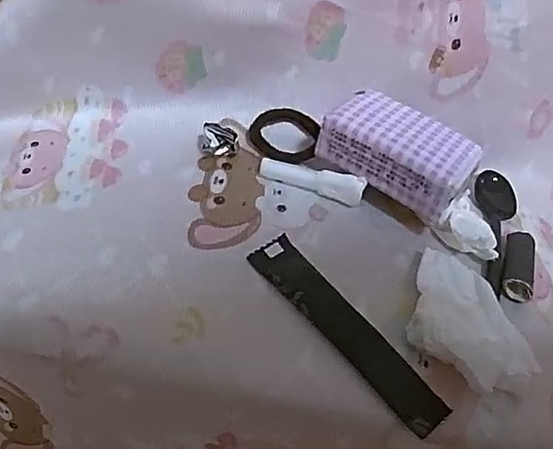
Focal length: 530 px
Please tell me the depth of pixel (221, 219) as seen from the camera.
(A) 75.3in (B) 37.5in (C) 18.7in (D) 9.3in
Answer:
(D)
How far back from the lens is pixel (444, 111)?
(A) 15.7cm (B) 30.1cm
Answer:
(B)
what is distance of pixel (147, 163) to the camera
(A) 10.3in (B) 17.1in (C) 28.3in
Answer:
(A)
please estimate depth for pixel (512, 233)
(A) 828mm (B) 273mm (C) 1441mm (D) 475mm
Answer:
(B)
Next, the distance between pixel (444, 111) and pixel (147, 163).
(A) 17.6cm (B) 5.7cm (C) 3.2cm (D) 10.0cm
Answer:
(A)
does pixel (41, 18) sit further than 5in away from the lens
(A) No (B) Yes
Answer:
(B)
